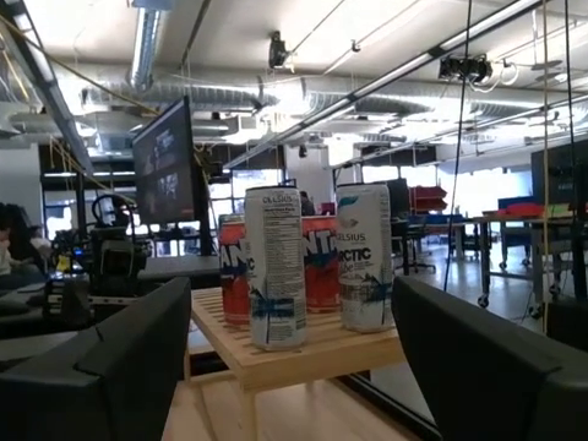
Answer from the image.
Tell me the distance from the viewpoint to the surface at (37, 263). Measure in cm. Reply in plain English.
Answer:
Approximately 394.0 centimetres.
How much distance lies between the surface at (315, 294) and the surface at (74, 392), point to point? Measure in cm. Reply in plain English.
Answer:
They're about 46.9 centimetres apart.
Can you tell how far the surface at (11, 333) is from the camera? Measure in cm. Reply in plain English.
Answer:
Maybe 96.6 centimetres.
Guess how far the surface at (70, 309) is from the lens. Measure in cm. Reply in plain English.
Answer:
Approximately 50.2 centimetres.
